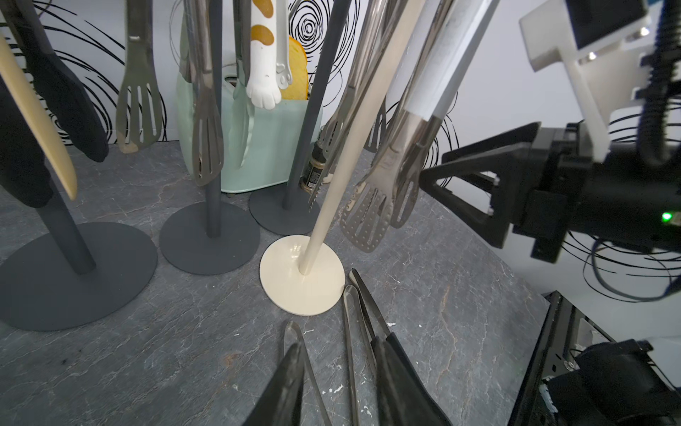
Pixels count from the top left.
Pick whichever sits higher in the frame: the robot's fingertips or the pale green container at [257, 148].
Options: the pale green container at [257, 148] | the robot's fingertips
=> the pale green container at [257, 148]
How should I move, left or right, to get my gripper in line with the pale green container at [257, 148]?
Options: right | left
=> left
